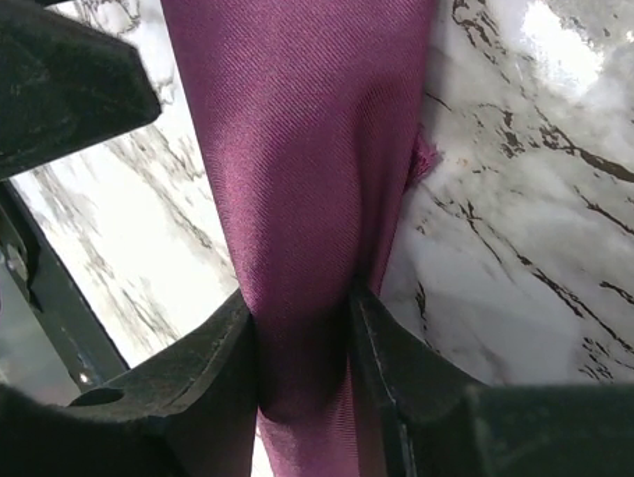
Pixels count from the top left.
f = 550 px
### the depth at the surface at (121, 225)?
262 millimeters

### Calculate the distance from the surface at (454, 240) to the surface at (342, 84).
45 millimeters

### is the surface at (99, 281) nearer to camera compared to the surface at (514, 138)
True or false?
false

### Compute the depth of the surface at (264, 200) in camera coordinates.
111 millimeters

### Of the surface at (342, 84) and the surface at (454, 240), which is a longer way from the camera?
the surface at (454, 240)

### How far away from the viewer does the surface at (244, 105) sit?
104 millimeters

